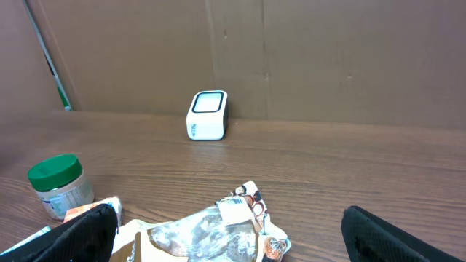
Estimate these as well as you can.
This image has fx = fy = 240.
Assuming x increases rightward, does the green-lidded jar have a smaller x-coordinate than the image's centre pixel?
Yes

If the green lid had to be moved to sit on the centre marker, should it go right or left?
Right

If a curtain were drawn across the photo starting from the right edge, would the green lid be hidden before the centre is?
No

